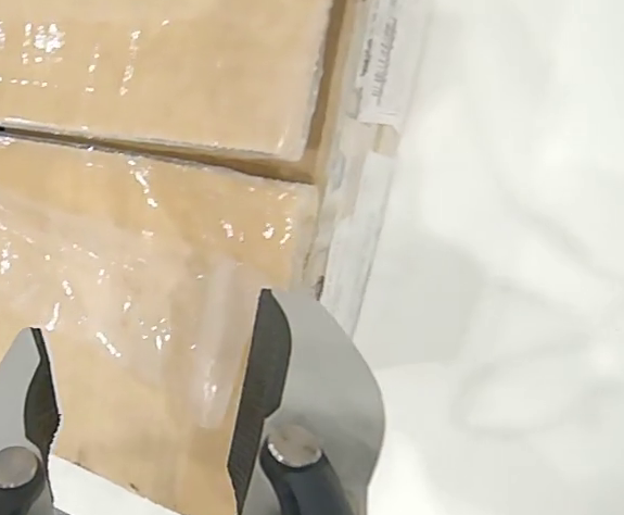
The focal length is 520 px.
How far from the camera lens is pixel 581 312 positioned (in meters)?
0.282

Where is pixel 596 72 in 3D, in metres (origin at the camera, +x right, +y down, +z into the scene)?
(0.122, -0.079, 0.271)

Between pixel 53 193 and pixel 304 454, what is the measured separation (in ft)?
0.421

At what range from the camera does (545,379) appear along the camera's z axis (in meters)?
0.288

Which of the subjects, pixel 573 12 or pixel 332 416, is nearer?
pixel 332 416

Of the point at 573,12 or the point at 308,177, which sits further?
the point at 573,12

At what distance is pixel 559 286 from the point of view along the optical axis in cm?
28.3

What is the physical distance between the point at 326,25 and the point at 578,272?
0.196 m

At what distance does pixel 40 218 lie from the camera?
16.6 centimetres

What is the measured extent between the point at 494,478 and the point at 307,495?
0.850ft

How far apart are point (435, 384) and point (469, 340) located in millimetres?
30

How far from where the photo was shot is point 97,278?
0.537 feet

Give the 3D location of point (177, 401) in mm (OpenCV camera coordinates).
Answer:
(-43, 49, 162)

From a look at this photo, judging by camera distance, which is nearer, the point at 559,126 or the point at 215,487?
the point at 215,487

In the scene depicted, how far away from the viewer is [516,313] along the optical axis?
0.288m

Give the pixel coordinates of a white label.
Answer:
(387, 20)

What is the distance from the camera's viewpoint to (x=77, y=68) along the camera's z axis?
153 millimetres

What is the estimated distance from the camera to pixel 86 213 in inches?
6.35
